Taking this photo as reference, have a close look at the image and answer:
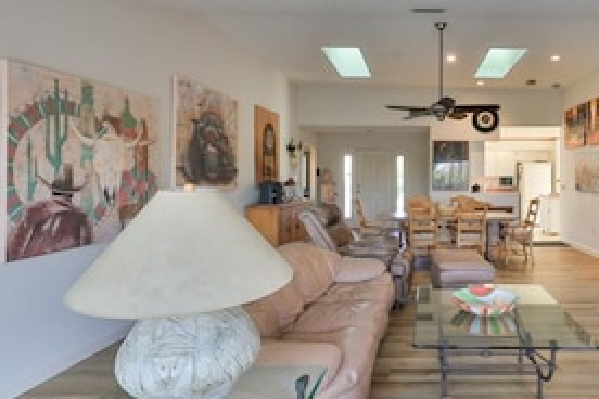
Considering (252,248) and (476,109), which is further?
(476,109)

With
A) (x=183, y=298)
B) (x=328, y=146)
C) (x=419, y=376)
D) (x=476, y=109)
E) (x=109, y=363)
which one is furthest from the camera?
(x=328, y=146)

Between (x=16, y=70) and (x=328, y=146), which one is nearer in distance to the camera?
(x=16, y=70)

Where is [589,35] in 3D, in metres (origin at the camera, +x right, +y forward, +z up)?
(3.22, 4.95, 1.82)

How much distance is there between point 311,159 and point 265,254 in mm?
8937

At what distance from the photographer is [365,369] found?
8.10ft

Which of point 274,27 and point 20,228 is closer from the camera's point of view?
point 20,228

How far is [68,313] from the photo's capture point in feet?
13.2

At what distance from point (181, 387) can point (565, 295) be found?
4.71 meters

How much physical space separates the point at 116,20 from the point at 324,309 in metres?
2.70

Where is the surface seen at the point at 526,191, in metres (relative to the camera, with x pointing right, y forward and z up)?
(5.12, 10.50, 0.16)

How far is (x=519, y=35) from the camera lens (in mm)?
5070

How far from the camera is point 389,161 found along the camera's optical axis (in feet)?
38.0

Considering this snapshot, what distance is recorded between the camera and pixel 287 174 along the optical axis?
28.5 ft

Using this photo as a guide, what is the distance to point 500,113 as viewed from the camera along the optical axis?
851 centimetres

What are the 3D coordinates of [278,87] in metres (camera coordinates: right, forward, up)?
(-0.18, 8.11, 1.75)

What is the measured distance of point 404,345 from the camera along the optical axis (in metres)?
3.86

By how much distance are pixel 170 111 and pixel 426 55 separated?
311 centimetres

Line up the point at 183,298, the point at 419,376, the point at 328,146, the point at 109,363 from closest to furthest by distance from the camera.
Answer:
the point at 183,298 < the point at 419,376 < the point at 109,363 < the point at 328,146

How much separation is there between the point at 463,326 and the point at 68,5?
3.34 m

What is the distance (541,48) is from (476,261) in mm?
2837

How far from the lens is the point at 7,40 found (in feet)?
11.4

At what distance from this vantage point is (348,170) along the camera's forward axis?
11832mm
